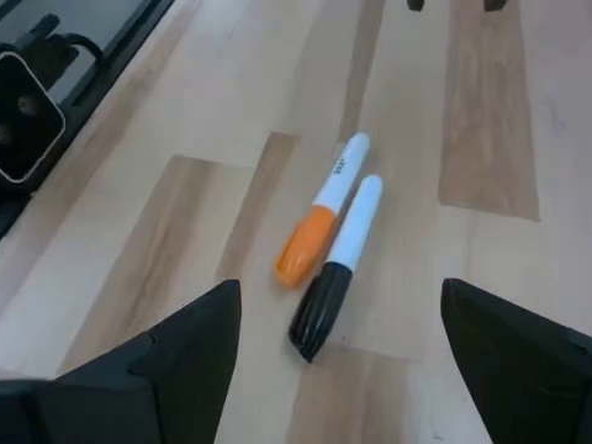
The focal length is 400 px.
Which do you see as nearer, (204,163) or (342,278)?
(342,278)

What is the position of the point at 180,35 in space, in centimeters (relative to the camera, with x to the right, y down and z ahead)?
(-7.4, -12.0, 25.8)

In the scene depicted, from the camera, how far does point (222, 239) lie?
0.176 m

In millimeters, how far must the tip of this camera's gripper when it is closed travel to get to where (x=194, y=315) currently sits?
42

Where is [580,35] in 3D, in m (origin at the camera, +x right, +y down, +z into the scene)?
(0.183, -0.120, 0.252)

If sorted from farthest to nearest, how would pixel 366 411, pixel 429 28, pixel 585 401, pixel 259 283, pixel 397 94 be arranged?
pixel 429 28, pixel 397 94, pixel 259 283, pixel 366 411, pixel 585 401

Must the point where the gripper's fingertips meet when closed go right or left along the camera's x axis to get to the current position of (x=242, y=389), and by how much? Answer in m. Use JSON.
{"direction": "left", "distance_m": 0.032}

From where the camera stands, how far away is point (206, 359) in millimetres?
79

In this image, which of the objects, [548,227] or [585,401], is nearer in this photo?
[585,401]

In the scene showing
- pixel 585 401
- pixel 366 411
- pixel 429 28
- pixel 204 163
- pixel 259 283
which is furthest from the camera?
pixel 429 28

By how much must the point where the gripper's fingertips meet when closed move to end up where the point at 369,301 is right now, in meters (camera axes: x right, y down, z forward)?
(0.017, 0.013, 0.051)

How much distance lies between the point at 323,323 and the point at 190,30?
21.2cm

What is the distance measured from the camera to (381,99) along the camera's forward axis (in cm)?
22.2

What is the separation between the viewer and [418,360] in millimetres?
147

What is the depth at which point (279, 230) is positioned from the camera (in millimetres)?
178

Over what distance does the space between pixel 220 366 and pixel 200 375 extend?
0.037 feet

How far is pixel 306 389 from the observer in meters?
0.143

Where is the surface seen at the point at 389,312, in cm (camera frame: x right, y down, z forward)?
(3.7, 3.6, 15.7)

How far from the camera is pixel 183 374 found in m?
0.068

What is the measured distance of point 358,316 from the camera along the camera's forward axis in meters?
0.157

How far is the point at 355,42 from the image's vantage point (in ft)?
0.822

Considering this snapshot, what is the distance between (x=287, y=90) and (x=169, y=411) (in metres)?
0.195

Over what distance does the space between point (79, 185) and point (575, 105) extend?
0.868ft

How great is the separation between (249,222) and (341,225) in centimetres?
4.1

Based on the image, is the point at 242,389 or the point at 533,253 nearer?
the point at 242,389

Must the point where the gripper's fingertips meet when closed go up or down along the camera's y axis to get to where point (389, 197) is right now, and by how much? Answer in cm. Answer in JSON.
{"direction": "up", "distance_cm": 3.0}

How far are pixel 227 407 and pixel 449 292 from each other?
0.088m
